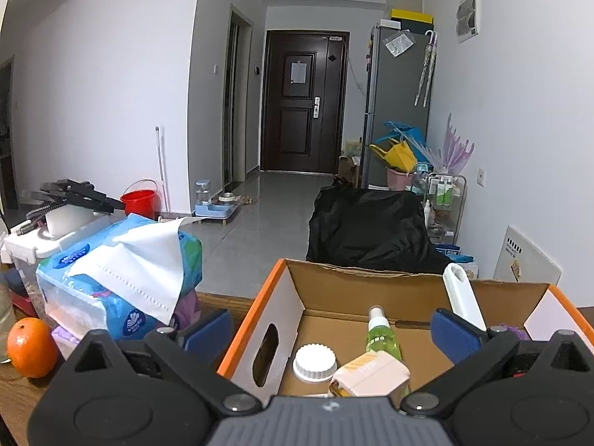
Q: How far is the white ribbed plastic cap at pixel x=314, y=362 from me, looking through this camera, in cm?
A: 26.6 centimeters
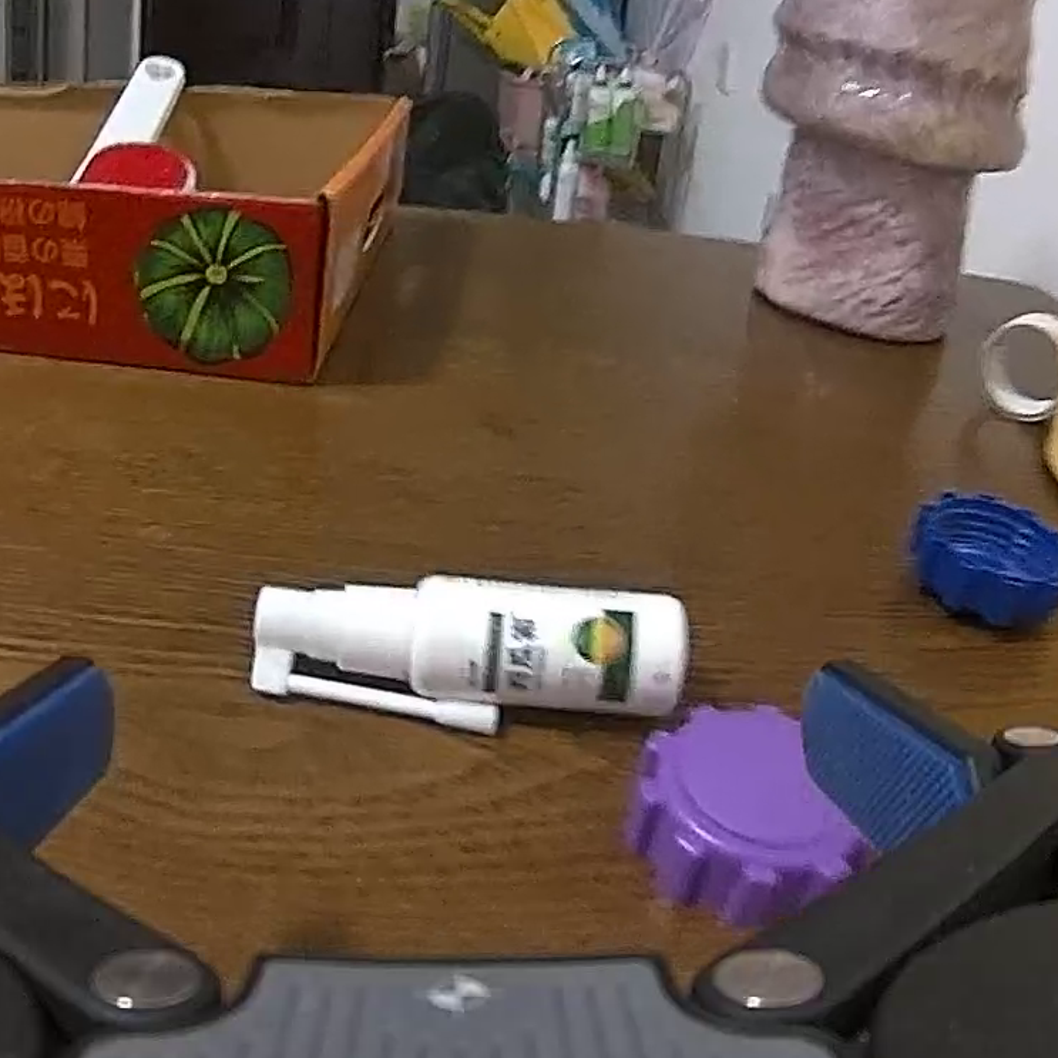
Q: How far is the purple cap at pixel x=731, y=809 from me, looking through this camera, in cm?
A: 19.6 centimeters
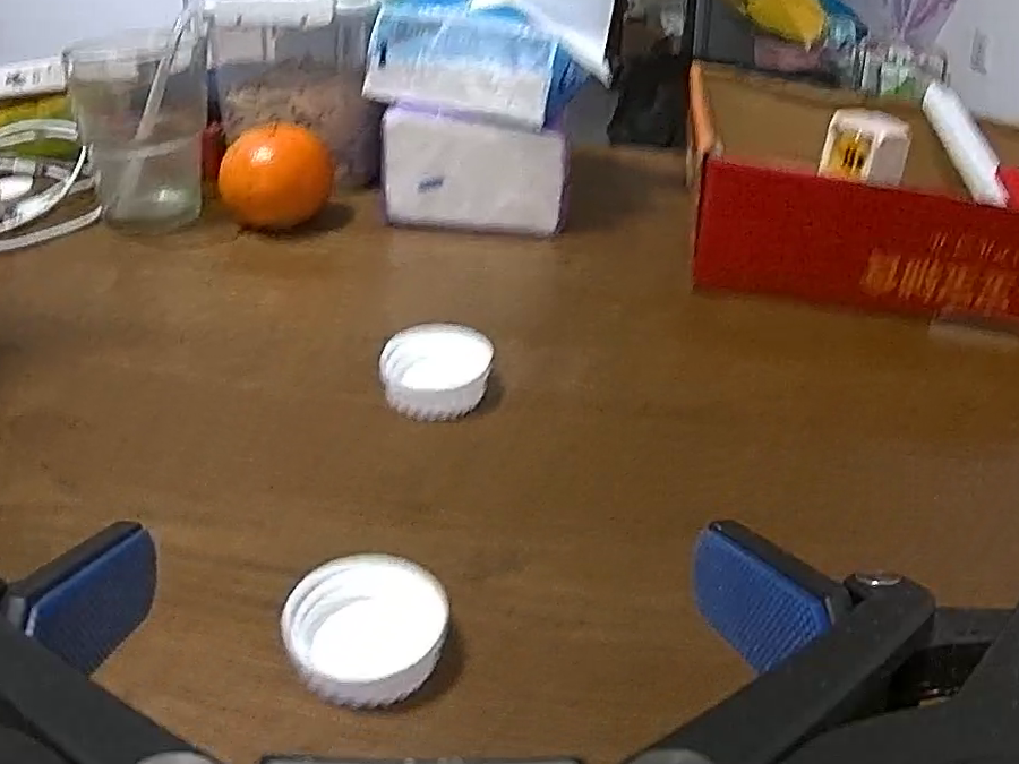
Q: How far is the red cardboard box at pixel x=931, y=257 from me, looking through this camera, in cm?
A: 36.0 centimeters
